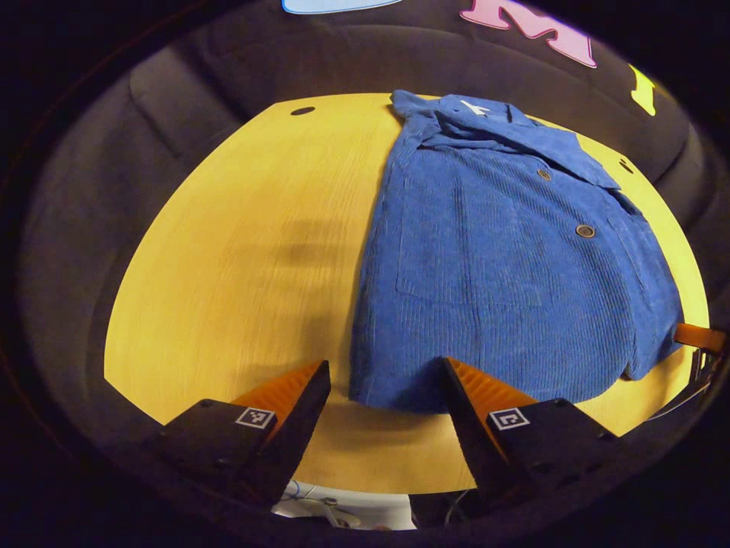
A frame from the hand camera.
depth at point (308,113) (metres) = 0.38
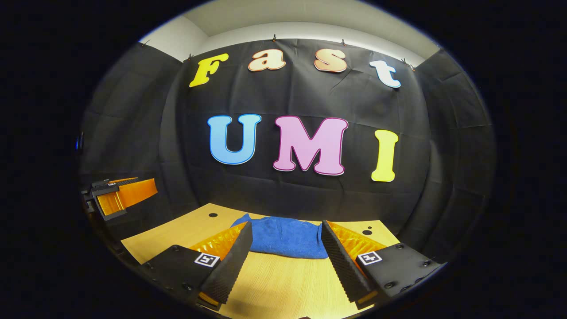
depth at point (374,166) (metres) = 0.62
